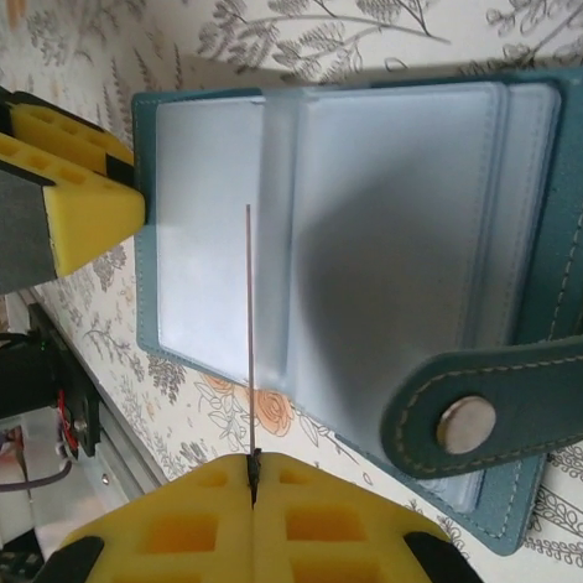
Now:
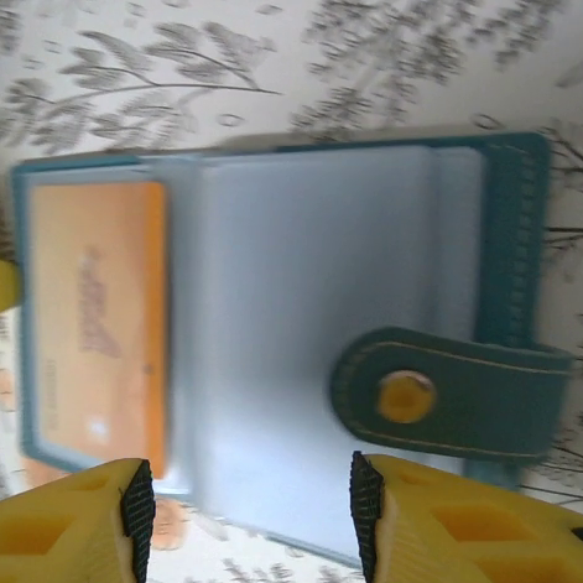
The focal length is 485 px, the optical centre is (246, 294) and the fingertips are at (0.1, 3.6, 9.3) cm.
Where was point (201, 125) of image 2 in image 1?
[364, 66]
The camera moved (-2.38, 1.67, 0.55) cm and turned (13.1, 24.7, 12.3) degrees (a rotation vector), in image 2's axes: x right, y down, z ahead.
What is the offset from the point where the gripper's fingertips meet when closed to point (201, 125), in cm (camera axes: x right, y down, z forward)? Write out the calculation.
In image 1: (364, 66)
Lens distortion: small
With the camera's turn undone = (364, 66) rotated by (-13.1, -24.7, -12.3) degrees = (115, 193)
Parallax in x = 115 - 201 = -86 px
Pixels from centre = 115 - 246 = -131 px
Depth = (focal length * move right - pixels from centre * move ahead) / parallax = (485 * (-2.38) - (-131) * 0.55) / (-86) = (-1154.3 - (-72.05)) / (-86) = -1082.25 / (-86) = 12.6 cm
Right of the camera = (x - centre x) * depth / focal length = (201 - 246) * 12.6 / 485 = -1.2 cm
Down from the camera = (y - centre y) * depth / focal length = (125 - 294) * 12.6 / 485 = -4.4 cm
From the fingertips = (right, down, depth) - fingertips = (-1.2, -4.4, 12.6) - (0.1, 3.6, 9.3) = (-1.3, -8.0, 3.3) cm
If I closed now, would that point be between the fingertips? no
